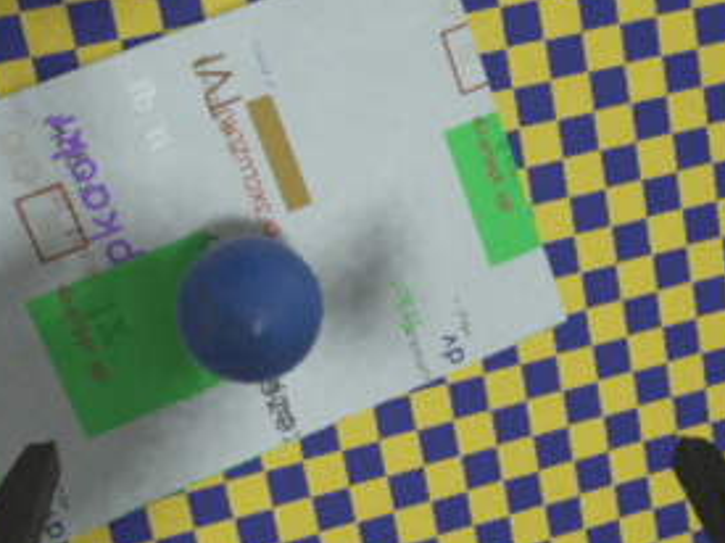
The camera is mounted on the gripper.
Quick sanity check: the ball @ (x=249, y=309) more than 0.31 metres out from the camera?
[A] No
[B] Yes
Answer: A
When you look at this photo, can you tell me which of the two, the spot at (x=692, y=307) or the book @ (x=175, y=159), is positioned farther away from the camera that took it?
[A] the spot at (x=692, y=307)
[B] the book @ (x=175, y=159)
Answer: A
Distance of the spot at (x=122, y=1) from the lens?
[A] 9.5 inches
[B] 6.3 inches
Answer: A
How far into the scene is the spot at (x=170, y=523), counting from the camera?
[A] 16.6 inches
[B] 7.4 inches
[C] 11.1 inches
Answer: C
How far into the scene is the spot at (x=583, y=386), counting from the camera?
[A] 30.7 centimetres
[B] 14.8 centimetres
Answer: A
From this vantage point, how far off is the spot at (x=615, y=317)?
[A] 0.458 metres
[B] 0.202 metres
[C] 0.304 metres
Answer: C
